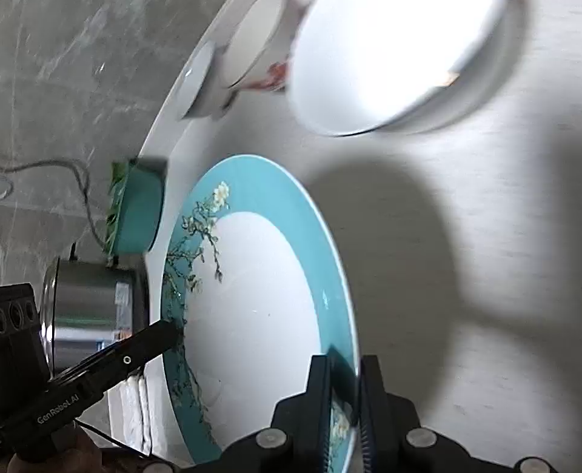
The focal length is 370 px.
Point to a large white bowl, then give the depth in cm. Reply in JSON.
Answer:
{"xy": [399, 27], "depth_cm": 22.8}

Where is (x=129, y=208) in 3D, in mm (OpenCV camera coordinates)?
(-289, -53, 617)

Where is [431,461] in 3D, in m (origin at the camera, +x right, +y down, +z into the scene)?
(0.028, 0.046, 0.062)

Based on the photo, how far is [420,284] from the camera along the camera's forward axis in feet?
0.604

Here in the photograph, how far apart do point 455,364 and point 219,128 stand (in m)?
0.425

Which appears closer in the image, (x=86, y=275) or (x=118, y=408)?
(x=86, y=275)

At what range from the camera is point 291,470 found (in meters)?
0.070

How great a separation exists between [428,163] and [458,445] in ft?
0.524

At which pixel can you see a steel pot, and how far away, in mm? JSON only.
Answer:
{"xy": [88, 308], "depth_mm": 573}

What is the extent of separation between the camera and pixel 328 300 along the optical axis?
0.136 meters

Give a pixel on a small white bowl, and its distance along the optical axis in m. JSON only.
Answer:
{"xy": [196, 79], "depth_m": 0.427}

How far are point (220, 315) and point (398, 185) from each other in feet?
0.424

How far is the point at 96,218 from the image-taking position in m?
0.872

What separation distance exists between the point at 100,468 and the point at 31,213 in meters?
0.810

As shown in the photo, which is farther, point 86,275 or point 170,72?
point 86,275

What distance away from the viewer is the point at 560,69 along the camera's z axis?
13.1 cm

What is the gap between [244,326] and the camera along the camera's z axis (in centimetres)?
19.7

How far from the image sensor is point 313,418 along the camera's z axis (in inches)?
3.45

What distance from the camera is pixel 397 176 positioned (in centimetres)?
21.1

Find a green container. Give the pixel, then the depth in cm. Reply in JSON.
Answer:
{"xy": [137, 211], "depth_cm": 62.9}

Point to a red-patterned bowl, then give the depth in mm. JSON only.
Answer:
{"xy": [256, 36], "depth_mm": 304}
